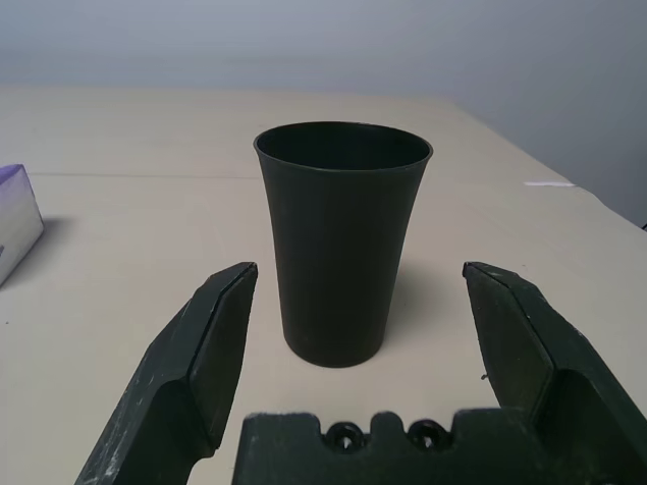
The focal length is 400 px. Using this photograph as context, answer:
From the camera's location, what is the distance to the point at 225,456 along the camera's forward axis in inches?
6.98

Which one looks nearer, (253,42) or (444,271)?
(444,271)

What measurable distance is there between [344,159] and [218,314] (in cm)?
15.8

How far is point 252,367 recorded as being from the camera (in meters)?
0.223

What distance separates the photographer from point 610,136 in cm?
130.6

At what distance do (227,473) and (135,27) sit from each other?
1.088 m

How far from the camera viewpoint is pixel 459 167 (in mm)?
540

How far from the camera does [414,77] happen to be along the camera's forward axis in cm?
107.1

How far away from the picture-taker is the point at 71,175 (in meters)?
0.464

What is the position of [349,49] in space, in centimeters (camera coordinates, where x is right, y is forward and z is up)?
(6.7, 101.5, 48.9)

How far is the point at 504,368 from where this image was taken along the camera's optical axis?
0.096 meters

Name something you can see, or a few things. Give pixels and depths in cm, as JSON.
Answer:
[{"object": "upright black cup", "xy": [342, 243], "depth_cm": 18.2}]

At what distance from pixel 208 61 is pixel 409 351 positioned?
38.82 inches

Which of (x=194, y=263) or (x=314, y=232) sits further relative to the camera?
(x=194, y=263)

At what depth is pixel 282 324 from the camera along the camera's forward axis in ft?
0.785

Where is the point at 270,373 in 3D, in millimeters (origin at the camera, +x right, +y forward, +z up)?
(-29, 220, -72)

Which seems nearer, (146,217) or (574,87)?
(146,217)

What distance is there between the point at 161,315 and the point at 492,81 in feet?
3.771
